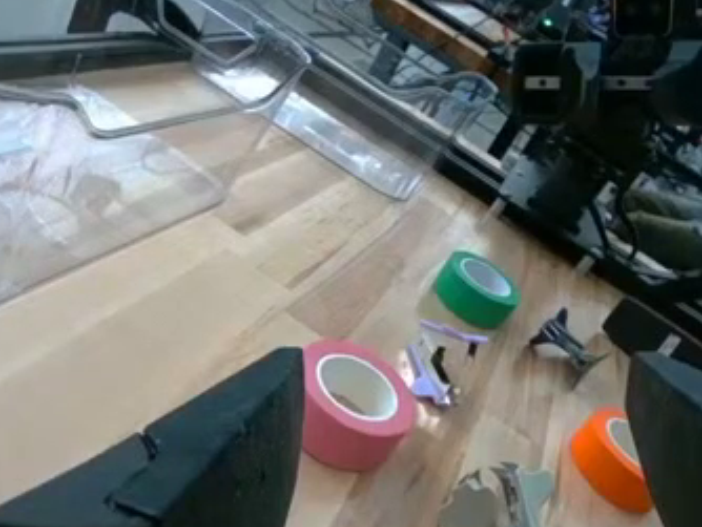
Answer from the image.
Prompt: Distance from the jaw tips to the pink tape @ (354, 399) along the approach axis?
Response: 0.191m

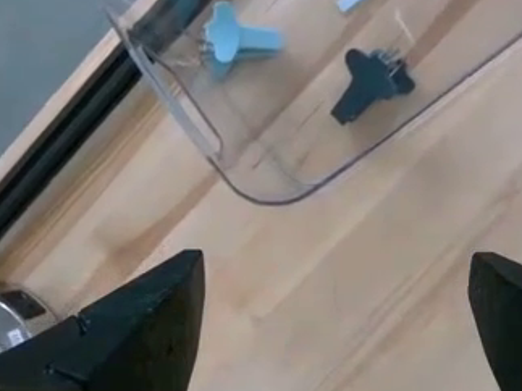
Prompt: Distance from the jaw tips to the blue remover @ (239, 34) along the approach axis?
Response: 0.247m

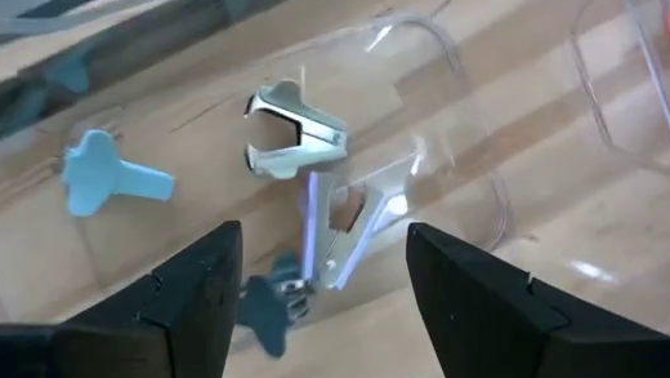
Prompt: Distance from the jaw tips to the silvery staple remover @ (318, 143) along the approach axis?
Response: 0.117m

